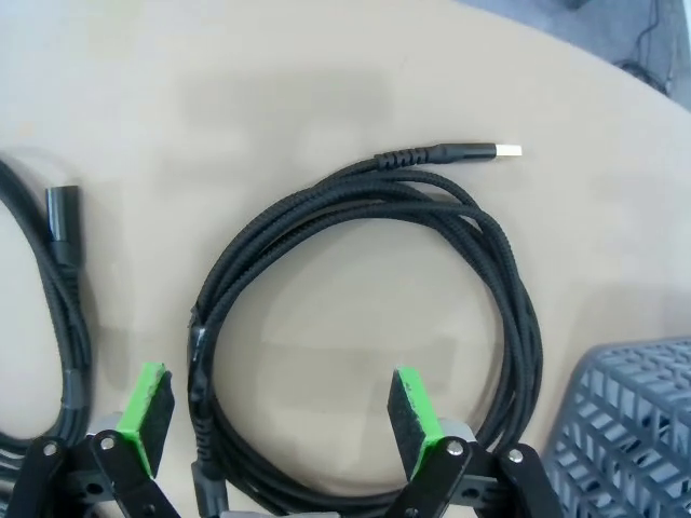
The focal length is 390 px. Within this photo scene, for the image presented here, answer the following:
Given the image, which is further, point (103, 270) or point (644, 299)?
point (644, 299)

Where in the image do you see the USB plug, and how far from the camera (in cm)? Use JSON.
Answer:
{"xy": [475, 151], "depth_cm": 14.0}

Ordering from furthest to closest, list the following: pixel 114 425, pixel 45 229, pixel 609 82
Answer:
pixel 609 82
pixel 45 229
pixel 114 425

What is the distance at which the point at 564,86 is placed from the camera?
15.0cm

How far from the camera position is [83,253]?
138 mm

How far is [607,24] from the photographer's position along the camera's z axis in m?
0.947

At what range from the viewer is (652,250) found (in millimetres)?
175

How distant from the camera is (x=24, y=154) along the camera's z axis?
0.125 m

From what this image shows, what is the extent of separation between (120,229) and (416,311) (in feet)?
0.412

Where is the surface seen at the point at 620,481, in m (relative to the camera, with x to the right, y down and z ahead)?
(0.124, 0.096, 0.127)

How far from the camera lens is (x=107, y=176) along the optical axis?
0.439 feet

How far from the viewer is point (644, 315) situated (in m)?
0.183

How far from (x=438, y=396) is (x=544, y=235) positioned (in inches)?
3.47

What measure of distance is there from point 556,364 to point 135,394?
188 mm

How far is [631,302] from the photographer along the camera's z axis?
0.179m

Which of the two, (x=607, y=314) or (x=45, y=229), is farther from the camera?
(x=607, y=314)

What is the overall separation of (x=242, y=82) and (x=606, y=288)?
197 millimetres

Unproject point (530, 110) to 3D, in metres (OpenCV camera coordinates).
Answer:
(0.081, -0.070, 0.150)
